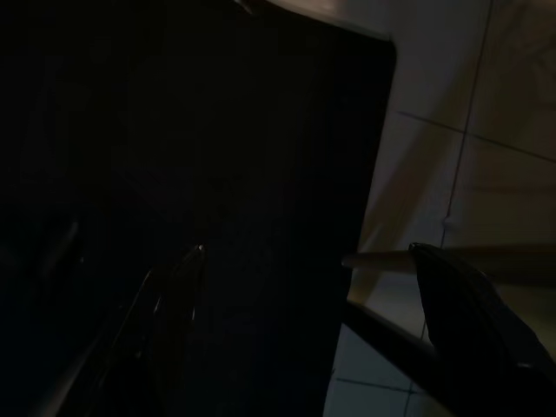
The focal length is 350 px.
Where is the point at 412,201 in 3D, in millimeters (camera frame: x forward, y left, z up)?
(761, -292, 5)

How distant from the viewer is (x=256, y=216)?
0.691 meters

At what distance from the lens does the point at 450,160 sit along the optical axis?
786mm

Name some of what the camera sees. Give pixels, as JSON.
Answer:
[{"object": "table leg", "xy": [382, 261]}]

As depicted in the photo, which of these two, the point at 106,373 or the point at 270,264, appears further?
the point at 270,264

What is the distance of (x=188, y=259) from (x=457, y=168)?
821mm

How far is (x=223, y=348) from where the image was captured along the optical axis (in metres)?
0.674

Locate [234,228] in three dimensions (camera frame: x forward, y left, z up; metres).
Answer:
(0.683, 0.082, -0.046)

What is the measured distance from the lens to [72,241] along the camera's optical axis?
24.71 inches

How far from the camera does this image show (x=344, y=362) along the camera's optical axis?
0.720 m

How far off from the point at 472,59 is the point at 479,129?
164 millimetres

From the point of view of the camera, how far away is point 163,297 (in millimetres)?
78

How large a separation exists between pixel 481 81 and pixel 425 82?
146mm

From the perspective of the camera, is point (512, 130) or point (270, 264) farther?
point (512, 130)

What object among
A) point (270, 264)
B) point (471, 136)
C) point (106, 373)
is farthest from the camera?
point (471, 136)

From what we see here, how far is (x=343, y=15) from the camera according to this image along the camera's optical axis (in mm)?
748

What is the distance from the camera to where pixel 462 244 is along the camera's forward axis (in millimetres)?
784

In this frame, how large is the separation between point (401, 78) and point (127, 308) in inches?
32.20
